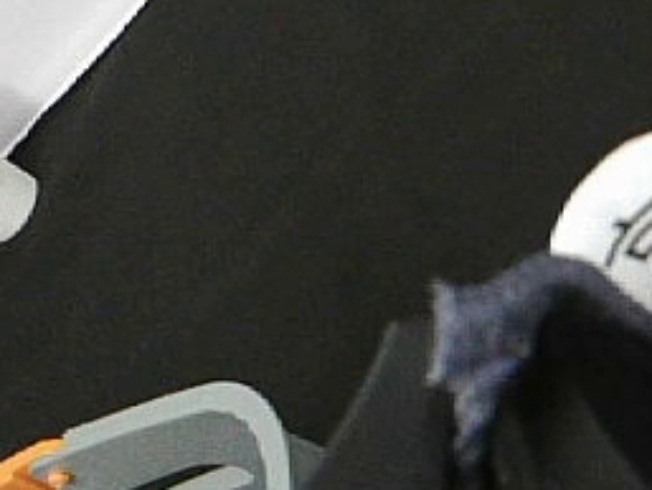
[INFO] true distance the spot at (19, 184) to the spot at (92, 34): 14 centimetres
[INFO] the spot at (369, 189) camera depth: 74 centimetres
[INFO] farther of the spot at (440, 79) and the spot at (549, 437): the spot at (440, 79)
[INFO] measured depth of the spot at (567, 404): 10 centimetres
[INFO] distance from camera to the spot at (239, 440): 46 centimetres
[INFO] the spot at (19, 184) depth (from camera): 100 centimetres
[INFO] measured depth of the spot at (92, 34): 105 centimetres
